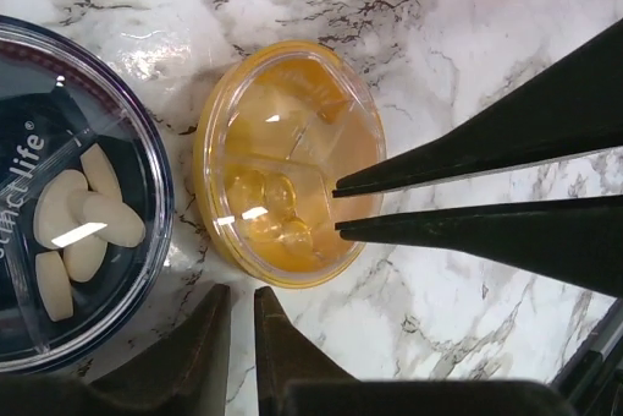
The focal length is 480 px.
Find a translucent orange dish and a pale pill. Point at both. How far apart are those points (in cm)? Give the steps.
Translucent orange dish: pixel (290, 122), depth ≈ 15.4 cm
Pale pill: pixel (54, 286), depth ≈ 10.9 cm
Difference in the image plane ≈ 7.4 cm
Depth difference = 15.4 − 10.9 = 4.5 cm
Distance = √(difference in the image plane² + depth difference²) = √(7.4² + 4.5²) = 8.7 cm
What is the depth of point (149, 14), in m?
0.130
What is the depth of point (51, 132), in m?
0.104
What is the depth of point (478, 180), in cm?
24.7
